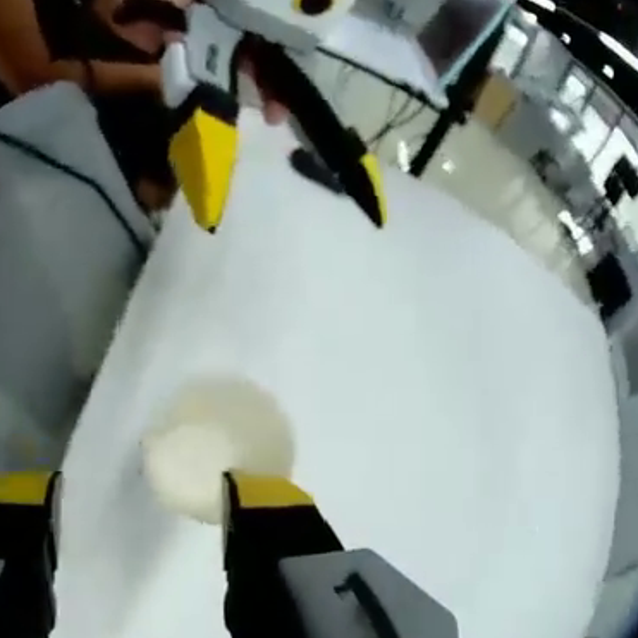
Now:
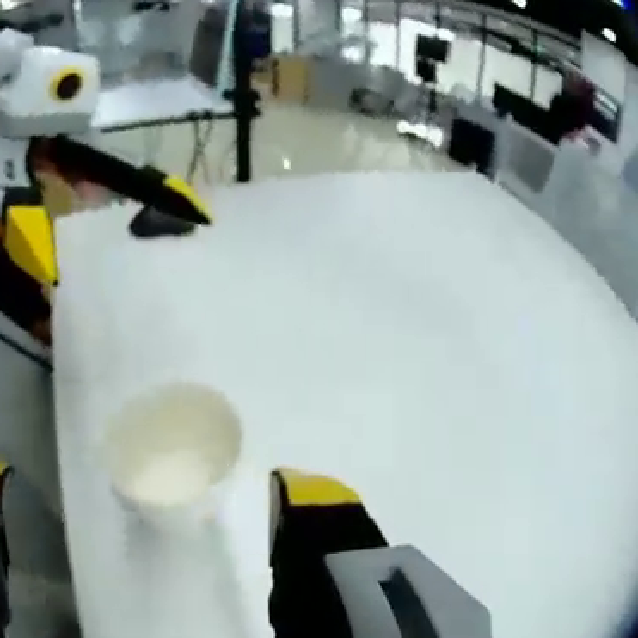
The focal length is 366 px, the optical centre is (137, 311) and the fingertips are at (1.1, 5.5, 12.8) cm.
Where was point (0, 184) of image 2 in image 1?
[195, 74]
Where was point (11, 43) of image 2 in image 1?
out of view
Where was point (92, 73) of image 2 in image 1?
[347, 2]
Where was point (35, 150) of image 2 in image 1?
[244, 46]
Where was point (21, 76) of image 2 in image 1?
out of view
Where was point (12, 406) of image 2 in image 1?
[91, 281]
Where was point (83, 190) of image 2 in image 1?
[272, 106]
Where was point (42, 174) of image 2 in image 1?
[241, 75]
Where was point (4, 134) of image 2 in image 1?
[220, 14]
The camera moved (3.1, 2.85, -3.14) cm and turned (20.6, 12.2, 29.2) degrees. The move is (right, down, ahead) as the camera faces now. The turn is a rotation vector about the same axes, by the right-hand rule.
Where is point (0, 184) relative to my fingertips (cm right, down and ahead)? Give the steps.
Same point in image 1: (195, 74)
Lens distortion: too large to triangulate
Estimated depth ≈ 19.1 cm
Right of the camera ≈ -7.8 cm
Down from the camera ≈ -7.3 cm
Offset = (right, down, depth) - fingertips = (-7.8, -7.3, 19.1) - (1.1, 5.5, 12.8) = (-8.9, -12.8, 6.3) cm
Would closing now pinch that exact spot? no
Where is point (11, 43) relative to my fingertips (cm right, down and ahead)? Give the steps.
Same point in image 1: out of view, so can't triangulate
Estimated depth ≈ 19.0 cm
Right of the camera ≈ -8.7 cm
Down from the camera ≈ -18.4 cm
Offset = (right, down, depth) - fingertips = (-8.7, -18.4, 19.0) - (1.1, 5.5, 12.8) = (-9.8, -23.9, 6.2) cm
Would closing now pinch that exact spot? no
